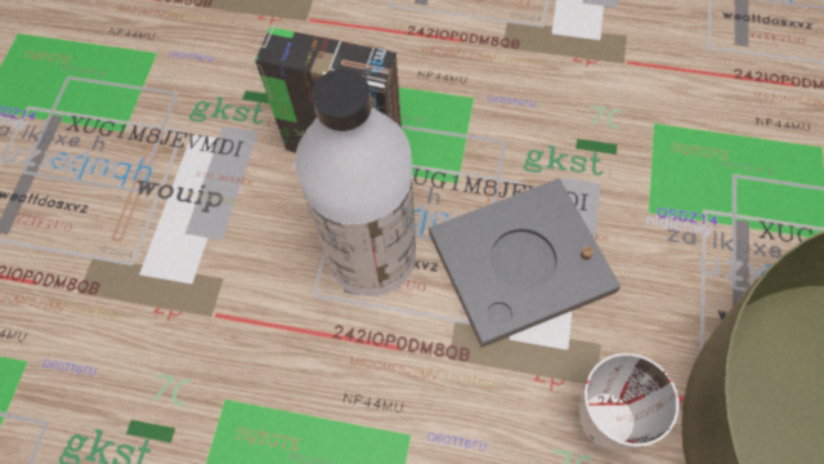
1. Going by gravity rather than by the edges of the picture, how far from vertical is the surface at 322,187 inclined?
Approx. 27 degrees
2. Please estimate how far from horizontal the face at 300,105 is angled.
Approx. 90 degrees
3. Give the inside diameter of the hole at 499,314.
Approx. 1.8cm
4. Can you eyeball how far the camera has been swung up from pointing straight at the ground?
Approx. 25 degrees
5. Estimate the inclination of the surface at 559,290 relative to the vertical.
Approx. 90 degrees
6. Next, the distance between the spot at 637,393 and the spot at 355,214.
Approx. 22.8cm
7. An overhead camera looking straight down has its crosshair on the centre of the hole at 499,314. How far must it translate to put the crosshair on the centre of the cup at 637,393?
Approx. 10.2cm
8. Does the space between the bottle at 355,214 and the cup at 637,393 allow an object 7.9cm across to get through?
Yes
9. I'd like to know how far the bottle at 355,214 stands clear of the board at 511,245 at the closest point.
Approx. 1.3cm
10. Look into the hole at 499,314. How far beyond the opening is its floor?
Approx. 0.4cm
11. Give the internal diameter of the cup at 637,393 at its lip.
Approx. 5.4cm
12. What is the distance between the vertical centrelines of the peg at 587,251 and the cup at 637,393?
Approx. 11.9cm
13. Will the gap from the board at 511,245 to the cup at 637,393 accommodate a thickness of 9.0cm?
No
